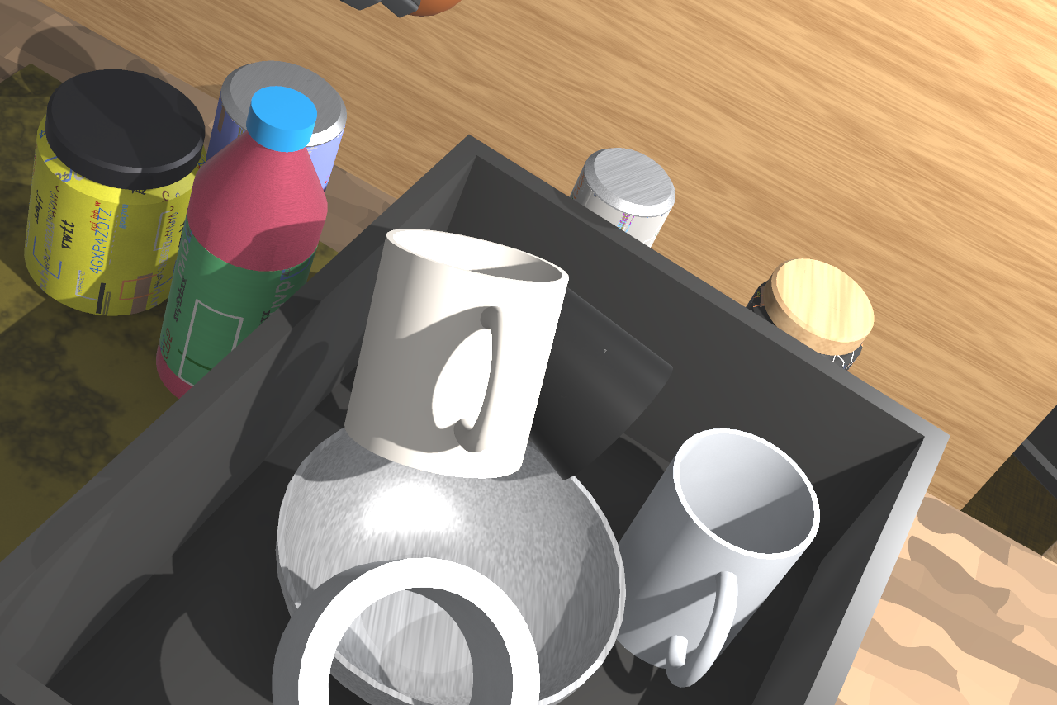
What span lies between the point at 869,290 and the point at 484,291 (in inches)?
27.52

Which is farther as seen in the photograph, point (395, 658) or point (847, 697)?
point (847, 697)

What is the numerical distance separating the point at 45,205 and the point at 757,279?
0.69 meters

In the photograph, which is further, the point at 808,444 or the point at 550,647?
the point at 808,444

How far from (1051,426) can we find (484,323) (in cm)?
129.3

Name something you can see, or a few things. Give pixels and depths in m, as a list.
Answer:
- jar (111,191): 0.725 m

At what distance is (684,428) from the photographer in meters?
0.83

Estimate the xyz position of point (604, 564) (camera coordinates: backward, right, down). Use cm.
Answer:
(-72.6, 3.8, 10.4)

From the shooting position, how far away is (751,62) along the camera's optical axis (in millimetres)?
1154

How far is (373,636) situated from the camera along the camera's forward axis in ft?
2.32

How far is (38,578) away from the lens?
55.6 centimetres

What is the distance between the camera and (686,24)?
3.792 feet

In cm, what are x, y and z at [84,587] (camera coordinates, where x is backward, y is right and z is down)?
(-61.4, -18.4, 9.8)

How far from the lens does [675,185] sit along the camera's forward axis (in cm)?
125.0

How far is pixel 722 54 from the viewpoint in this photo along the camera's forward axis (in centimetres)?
116.0

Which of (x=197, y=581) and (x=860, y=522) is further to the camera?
(x=860, y=522)

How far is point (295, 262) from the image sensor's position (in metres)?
0.70

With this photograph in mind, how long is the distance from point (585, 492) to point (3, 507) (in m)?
0.28
